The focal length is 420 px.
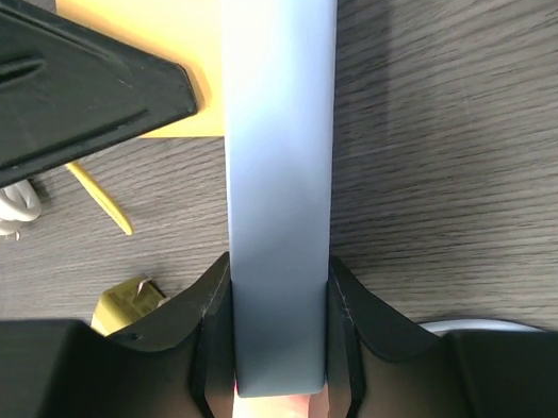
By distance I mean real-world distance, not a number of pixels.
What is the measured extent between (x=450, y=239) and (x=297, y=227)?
0.171ft

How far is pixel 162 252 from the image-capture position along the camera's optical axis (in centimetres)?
20.0

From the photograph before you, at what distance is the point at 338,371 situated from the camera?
10.4 centimetres

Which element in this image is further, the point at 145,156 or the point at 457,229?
the point at 145,156

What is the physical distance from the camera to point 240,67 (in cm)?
9.7

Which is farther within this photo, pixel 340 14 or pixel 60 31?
pixel 340 14

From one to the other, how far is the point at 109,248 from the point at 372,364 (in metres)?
0.188

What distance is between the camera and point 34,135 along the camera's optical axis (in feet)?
0.338

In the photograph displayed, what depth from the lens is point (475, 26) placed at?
11.0cm

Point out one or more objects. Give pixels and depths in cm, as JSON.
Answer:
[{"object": "socket strip", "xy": [276, 172], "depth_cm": 10.4}]

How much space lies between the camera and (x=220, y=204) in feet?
0.568

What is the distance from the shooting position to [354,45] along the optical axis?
0.128m

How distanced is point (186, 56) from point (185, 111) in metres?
0.014

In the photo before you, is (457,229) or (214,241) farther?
(214,241)

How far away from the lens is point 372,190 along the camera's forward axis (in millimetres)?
137

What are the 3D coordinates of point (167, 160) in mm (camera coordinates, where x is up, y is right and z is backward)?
(21, -48, -183)

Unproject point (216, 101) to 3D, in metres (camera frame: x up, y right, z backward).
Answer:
(0.029, -0.017, -0.114)
